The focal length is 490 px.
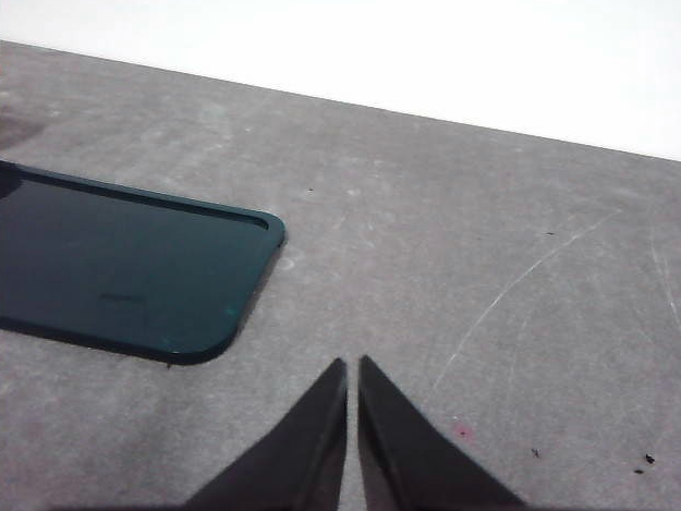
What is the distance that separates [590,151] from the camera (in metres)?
0.66

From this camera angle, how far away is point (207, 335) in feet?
0.91

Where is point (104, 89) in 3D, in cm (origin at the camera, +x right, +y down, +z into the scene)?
(-28.8, -20.2, 60.7)

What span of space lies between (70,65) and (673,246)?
748 mm

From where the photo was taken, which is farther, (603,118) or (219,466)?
(603,118)

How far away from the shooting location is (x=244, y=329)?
29.6 centimetres

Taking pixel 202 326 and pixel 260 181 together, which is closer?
pixel 202 326

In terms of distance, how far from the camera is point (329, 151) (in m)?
0.54

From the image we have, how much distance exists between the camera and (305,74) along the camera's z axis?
2.244 feet

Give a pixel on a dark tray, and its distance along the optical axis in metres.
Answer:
(113, 274), 0.317 metres

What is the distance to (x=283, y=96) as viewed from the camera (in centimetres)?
68.7

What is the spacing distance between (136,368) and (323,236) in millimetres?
178

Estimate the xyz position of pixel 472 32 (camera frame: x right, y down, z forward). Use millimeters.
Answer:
(168, -284, 624)

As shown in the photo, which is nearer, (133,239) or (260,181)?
(133,239)

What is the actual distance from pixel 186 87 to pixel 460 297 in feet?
1.62

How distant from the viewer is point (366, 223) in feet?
1.38

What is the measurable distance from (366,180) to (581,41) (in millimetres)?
354

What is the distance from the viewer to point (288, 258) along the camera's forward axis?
36.3 centimetres
